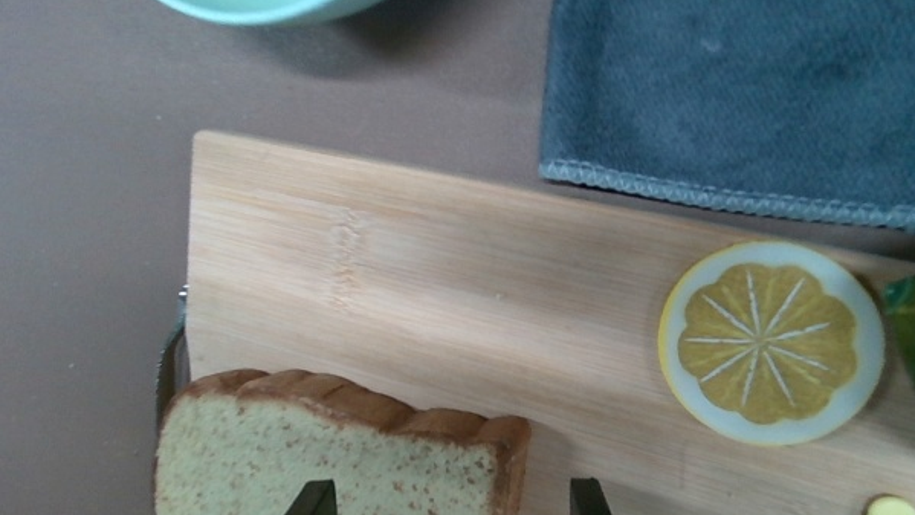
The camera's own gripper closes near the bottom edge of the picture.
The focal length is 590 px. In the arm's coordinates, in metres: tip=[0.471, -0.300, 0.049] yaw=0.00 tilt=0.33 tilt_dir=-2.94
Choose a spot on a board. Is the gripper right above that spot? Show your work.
Board: pixel (504, 300)
Where the gripper would land: (479, 465)
Gap right in the image ≈ 0.004 m
Gap up in the image ≈ 0.050 m
Image right, in the arm's axes = (cos(yaw), sin(yaw)) = (cos(0.00), sin(0.00)) = (1.000, 0.000)
Image up, in the arm's axes = (-sin(yaw), cos(yaw)) = (0.000, 1.000)
Move = gap right × image right + gap up × image up = 0.004 × (1.000, 0.000) + 0.050 × (0.000, 1.000) = (0.004, 0.050) m
New position = tip + move = (0.471, -0.300) + (0.004, 0.050) = (0.475, -0.250) m
Distance to move = √(0.004² + 0.050²) = 0.050 m
Lined up (within 0.02 m)? 0.050 ≥ 0.02, so no
